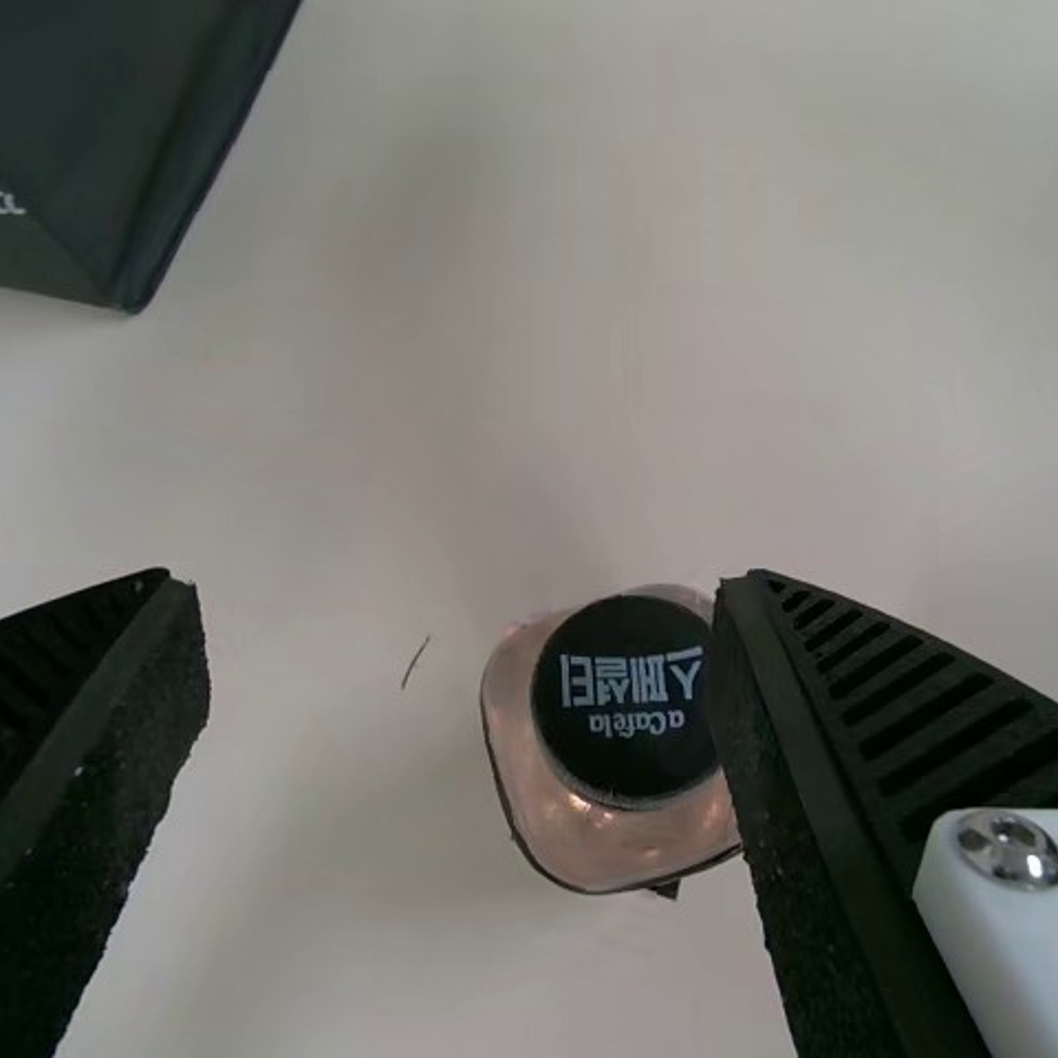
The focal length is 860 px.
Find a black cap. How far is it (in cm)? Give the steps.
Pixel: (620, 671)
Edges: (616, 598), (627, 807)
Span in the image = sqrt((627 - 616)^2 + (807 - 598)^2) = 209 px
Real span: about 3.9 cm
Distance from the camera = focal length * real span / span in the image = 860 * 3.9 / 209 = 16.0 cm
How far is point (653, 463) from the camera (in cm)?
35.3
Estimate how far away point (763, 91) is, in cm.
41.7
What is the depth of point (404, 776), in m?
0.319
